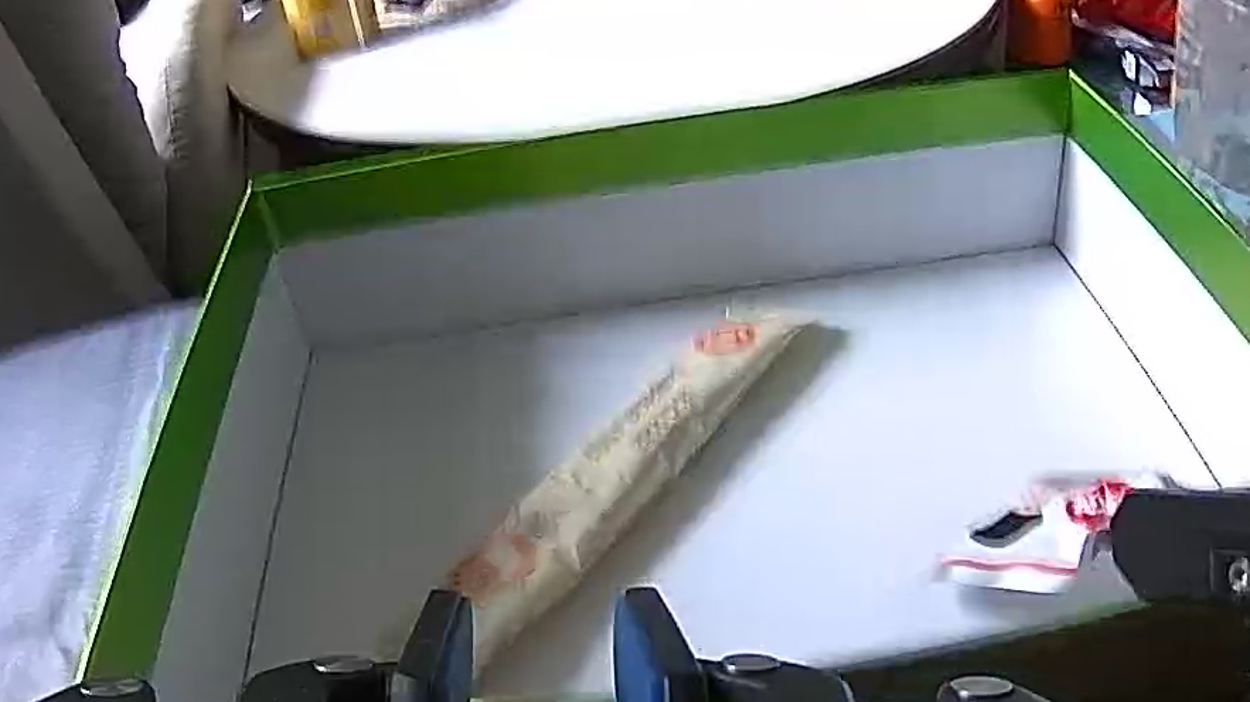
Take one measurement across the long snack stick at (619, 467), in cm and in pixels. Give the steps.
Physical size ≈ 2.6 cm
Edge pixels: (589, 438), (654, 501)
Size in pixels = √((654 - 589)² + (501 - 438)²) = 91 px
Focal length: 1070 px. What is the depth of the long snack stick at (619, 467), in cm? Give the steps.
Distance from the camera = focal length · physical size / size in pixels = 1070 · 2.6 / 91 = 30.6 cm
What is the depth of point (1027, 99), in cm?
31.5
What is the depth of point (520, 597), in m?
0.256
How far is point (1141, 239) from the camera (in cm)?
28.4
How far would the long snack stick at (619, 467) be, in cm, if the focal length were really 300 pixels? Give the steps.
Distance from the camera = focal length · physical size / size in pixels = 300 · 2.6 / 91 = 8.6 cm
